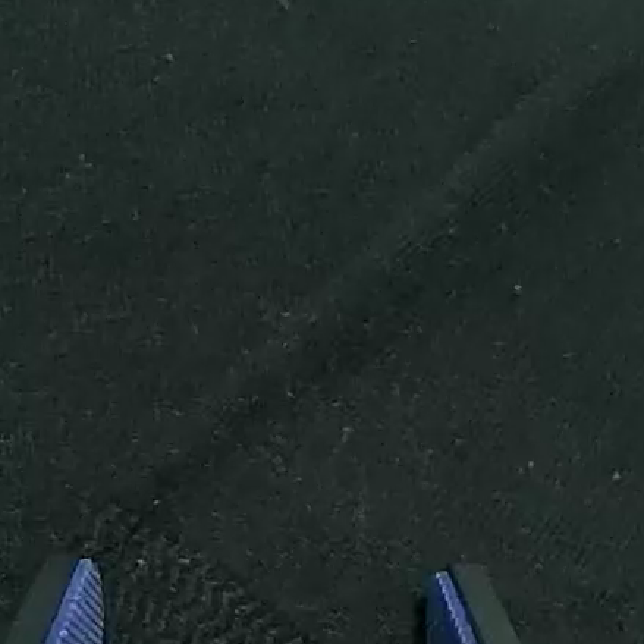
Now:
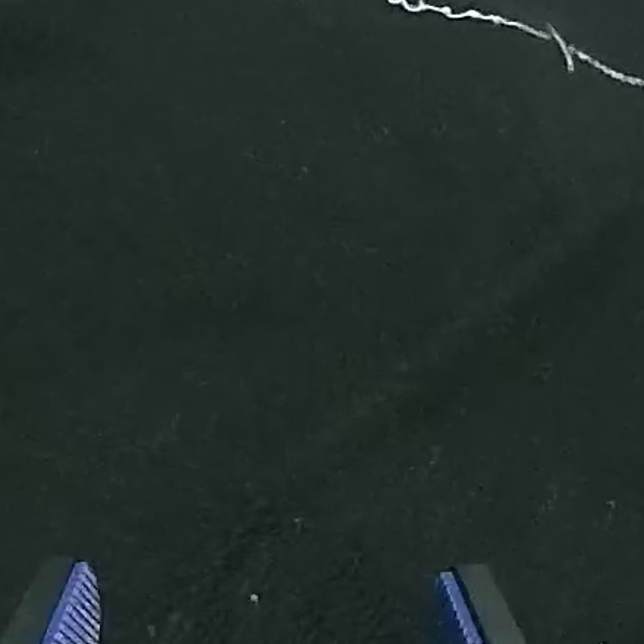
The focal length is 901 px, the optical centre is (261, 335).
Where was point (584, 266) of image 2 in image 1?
[570, 153]
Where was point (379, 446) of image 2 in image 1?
[275, 427]
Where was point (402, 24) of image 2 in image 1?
out of view
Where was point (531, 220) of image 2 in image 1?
[494, 98]
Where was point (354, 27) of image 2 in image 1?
out of view
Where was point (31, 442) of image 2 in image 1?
out of view
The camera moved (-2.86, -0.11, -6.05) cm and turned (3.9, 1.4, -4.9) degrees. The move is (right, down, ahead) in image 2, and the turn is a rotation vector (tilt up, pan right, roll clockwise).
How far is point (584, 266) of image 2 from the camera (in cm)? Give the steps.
Same point in image 1: (570, 153)
Lens distortion: too large to triangulate
Estimated depth ≈ 25.2 cm
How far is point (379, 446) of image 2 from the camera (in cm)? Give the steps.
Same point in image 1: (275, 427)
Lens distortion: small
With the camera's turn undone = (275, 427) rotated by (-3.9, -1.4, 4.9) degrees = (242, 489)
Shift in x = 242 - 379 = -137 px
Pixels from centre = 242 - 261 = -19 px
Depth = (focal length * move right - pixels from centre * move ahead) / shift = (901 * (-2.86) - (-19) * (-6.05)) / (-137) = (-2576.86 - 114.95) / (-137) = -2691.81 / (-137) = 19.6 cm
